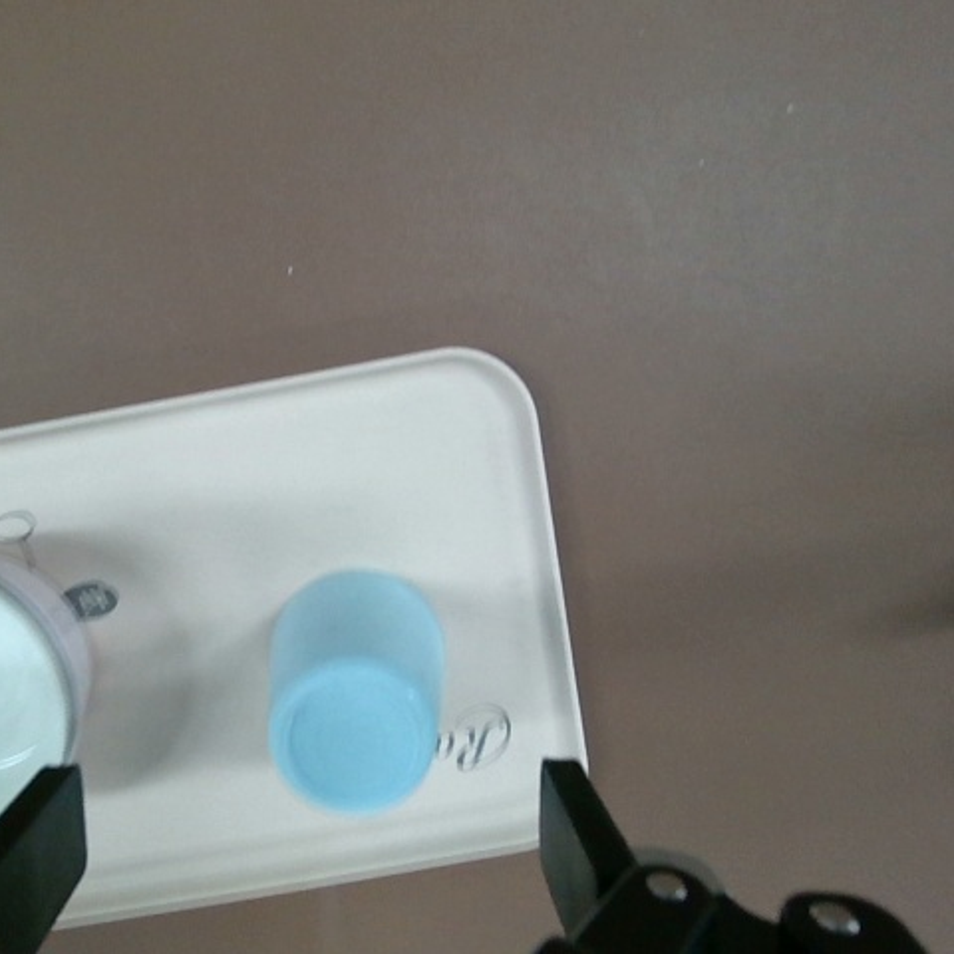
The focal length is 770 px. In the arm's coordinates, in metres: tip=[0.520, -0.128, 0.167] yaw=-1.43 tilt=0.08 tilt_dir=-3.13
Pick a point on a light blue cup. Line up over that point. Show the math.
Light blue cup: at (360, 646)
Spot straight below the gripper: (343, 566)
Gap right in the image ~ 0.008 m
Gap up in the image ~ -0.010 m
Image right, in the arm's axes = (cos(yaw), sin(yaw)) = (cos(-1.43), sin(-1.43)) = (0.140, -0.990)
Image up, in the arm's axes = (-sin(yaw), cos(yaw)) = (0.990, 0.140)
Move = gap right * image right + gap up * image up = 0.008 * (0.140, -0.990) + (-0.010) * (0.990, 0.140) = (-0.009, -0.009) m
Goal = tip + move = (0.520, -0.128) + (-0.009, -0.009) = (0.511, -0.137) m
Length of the move = sqrt((-0.009)**2 + (-0.009)**2) = 0.013 m
Lined up already (within 0.02 m)? 0.013 < 0.02, so yes
